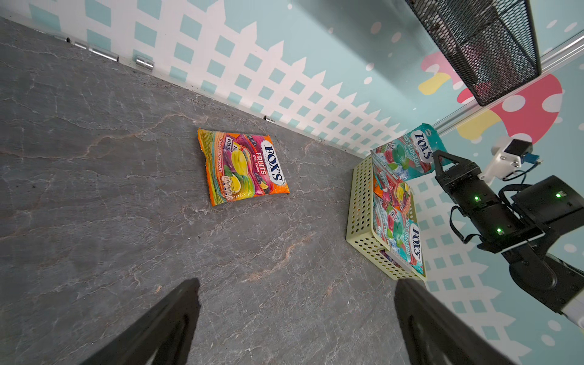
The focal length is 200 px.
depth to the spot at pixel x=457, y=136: 70 cm.
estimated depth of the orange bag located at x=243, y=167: 38 cm.
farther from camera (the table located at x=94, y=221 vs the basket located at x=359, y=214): The basket.
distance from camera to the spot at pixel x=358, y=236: 46 cm.
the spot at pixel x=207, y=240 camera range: 31 cm.
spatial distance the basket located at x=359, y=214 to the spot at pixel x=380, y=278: 16 cm.
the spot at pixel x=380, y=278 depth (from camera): 51 cm.
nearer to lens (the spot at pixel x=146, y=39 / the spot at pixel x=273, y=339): The spot at pixel x=273, y=339.
